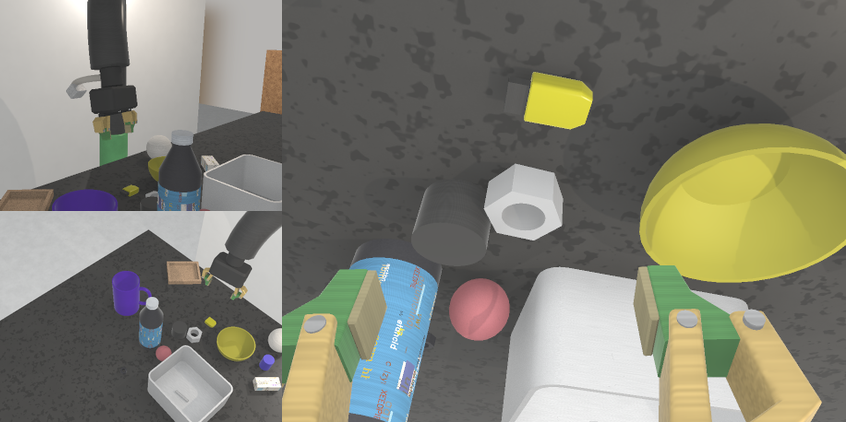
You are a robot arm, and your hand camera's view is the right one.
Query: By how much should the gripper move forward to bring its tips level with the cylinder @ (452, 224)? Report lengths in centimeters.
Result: 10.6
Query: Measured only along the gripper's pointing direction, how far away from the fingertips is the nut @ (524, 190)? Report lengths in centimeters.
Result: 11.4
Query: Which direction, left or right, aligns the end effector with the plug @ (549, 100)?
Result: right
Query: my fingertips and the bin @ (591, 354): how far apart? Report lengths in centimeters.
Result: 19.3
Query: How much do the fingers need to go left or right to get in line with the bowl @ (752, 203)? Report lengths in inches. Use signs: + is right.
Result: 5.0
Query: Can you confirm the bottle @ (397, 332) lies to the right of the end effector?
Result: no
